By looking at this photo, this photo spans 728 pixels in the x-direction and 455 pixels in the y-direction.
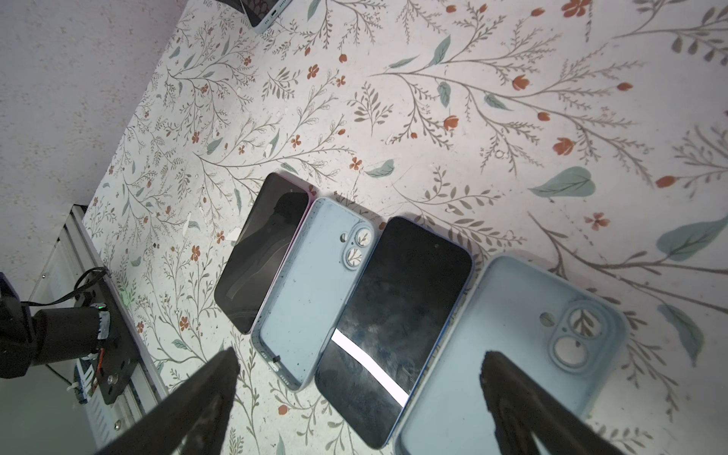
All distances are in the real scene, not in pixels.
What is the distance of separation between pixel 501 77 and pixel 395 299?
0.587 feet

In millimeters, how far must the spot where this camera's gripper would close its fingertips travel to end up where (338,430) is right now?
147

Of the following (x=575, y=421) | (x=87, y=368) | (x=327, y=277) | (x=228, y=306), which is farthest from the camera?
(x=87, y=368)

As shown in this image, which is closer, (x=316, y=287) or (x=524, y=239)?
(x=524, y=239)

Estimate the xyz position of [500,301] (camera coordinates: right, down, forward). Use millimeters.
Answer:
(91, 50, 167)

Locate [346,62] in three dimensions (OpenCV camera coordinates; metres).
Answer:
(-0.016, -0.157, 0.269)

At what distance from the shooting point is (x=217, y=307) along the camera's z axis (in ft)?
0.927

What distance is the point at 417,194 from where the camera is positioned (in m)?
0.208

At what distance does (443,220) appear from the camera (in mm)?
195

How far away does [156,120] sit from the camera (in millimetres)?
436

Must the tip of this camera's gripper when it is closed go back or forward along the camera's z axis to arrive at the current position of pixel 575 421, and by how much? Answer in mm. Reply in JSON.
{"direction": "back", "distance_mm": 32}

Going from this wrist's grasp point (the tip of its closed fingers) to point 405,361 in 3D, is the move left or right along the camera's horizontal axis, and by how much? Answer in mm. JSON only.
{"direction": "right", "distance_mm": 31}

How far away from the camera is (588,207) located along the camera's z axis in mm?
158

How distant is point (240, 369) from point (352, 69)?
0.305 metres

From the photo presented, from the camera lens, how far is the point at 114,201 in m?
0.442

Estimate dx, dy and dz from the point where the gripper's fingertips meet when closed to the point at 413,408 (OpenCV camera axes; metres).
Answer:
(0.037, 0.071, 0.082)

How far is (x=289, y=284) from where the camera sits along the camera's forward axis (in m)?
0.242

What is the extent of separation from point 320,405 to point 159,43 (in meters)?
0.688

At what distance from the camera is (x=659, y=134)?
150 mm

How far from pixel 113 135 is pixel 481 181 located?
0.704 meters

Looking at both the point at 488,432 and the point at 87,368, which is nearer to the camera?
the point at 488,432

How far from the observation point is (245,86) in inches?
13.44

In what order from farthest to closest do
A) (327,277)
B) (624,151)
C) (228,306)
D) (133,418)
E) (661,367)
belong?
(133,418)
(228,306)
(327,277)
(624,151)
(661,367)

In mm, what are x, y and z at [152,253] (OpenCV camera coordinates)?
(-297, 44, 359)

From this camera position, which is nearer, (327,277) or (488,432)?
(488,432)

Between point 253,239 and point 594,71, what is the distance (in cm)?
30.6

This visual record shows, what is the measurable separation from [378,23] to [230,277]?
11.49 inches
